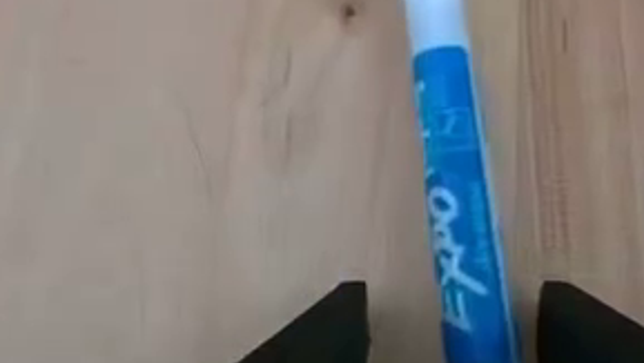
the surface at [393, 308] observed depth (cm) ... 11.0
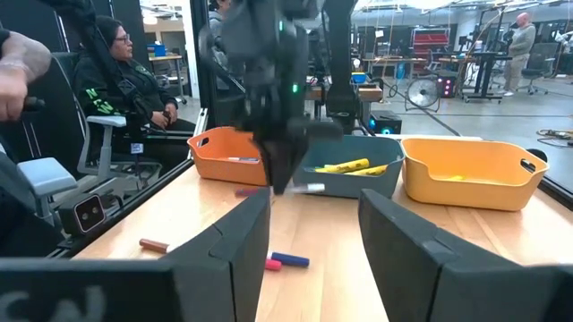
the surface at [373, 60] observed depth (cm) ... 361.8
